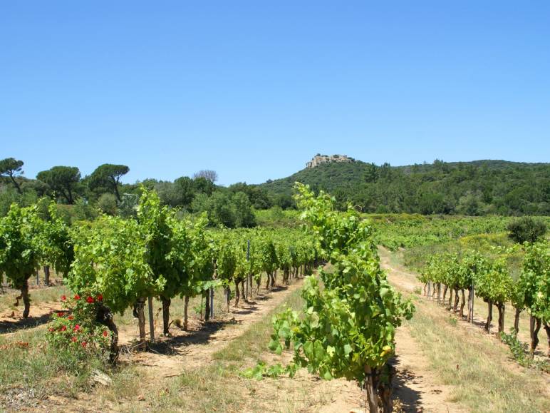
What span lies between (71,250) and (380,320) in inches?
493

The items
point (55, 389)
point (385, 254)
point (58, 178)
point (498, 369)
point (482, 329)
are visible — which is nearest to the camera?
point (55, 389)

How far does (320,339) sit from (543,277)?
7.69m

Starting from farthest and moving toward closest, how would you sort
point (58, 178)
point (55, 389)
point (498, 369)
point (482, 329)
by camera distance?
1. point (58, 178)
2. point (482, 329)
3. point (498, 369)
4. point (55, 389)

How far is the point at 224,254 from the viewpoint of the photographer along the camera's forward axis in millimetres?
16250

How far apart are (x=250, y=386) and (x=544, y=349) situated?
11.3m

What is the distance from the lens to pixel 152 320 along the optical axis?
10625 mm

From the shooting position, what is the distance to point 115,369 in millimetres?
7828

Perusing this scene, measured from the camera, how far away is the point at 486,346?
12.6 m

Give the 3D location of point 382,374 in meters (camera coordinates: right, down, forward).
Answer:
(1.45, 2.26, 6.09)

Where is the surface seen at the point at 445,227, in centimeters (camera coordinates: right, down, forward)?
(2554, 320, 6756)

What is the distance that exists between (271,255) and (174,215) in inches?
489

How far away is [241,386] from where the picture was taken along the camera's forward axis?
7.91 meters

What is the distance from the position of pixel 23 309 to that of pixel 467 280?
637 inches

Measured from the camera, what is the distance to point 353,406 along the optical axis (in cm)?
734

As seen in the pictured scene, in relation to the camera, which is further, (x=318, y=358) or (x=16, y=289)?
(x=16, y=289)

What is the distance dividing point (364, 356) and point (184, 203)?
3006 inches

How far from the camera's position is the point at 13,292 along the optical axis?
17.9 m

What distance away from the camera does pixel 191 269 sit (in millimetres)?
11375

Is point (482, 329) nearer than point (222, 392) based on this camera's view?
No

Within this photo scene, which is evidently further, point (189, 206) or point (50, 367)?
point (189, 206)

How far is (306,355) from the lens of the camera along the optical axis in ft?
17.5

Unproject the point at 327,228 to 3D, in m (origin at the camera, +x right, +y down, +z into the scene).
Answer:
(0.79, 0.33, 6.79)
